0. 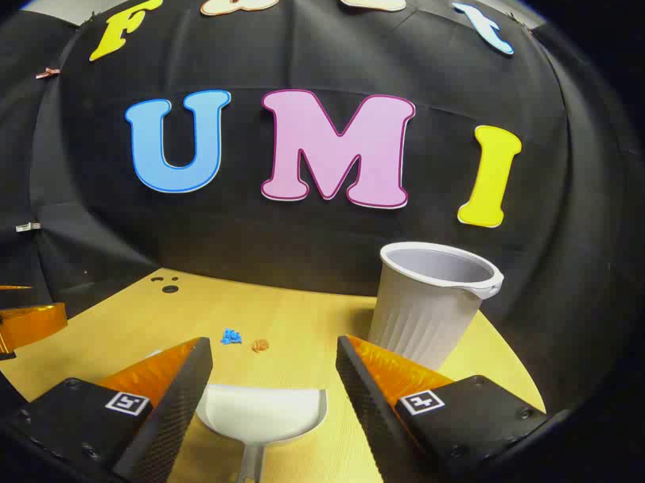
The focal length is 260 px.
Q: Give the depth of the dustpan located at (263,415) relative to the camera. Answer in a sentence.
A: The camera's distance to the dustpan located at (263,415) comes out to 29.4 centimetres.
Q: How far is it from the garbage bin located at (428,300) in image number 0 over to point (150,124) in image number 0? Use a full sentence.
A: In the real scene, the garbage bin located at (428,300) in image number 0 and point (150,124) in image number 0 are separated by 84.5 centimetres, point to point.
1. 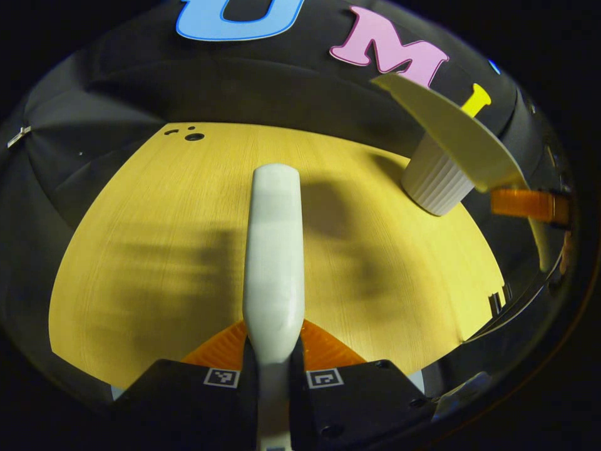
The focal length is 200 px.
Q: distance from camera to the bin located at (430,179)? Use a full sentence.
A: The range from the camera to the bin located at (430,179) is 40.4 centimetres.
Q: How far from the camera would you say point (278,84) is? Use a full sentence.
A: In this image, the depth of point (278,84) is roughly 42.9 centimetres.
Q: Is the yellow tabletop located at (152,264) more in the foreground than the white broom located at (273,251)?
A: nope
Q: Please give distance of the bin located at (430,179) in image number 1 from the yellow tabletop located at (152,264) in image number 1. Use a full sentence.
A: From the bin located at (430,179) in image number 1 to the yellow tabletop located at (152,264) in image number 1 it is 57.9 centimetres.
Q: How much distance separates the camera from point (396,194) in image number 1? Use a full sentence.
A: Point (396,194) in image number 1 lies at roughly 46.2 centimetres from the camera.
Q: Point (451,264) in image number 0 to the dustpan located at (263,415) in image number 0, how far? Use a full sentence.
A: From point (451,264) in image number 0 to the dustpan located at (263,415) in image number 0 it is 47.6 centimetres.
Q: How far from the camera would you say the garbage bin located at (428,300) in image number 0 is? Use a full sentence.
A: The garbage bin located at (428,300) in image number 0 sits 33.6 centimetres from the camera.
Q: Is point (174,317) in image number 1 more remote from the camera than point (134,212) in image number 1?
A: nope
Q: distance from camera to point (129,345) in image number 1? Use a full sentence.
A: Along the camera's viewing axis, point (129,345) in image number 1 is 12.1 centimetres out.
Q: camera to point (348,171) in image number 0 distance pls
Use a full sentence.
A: The estimated depth of point (348,171) in image number 0 from the camera is 62.2 centimetres.
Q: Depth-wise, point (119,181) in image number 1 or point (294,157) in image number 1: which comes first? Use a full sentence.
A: Of point (119,181) in image number 1 and point (294,157) in image number 1, the one in front from the camera's view is point (119,181) in image number 1.
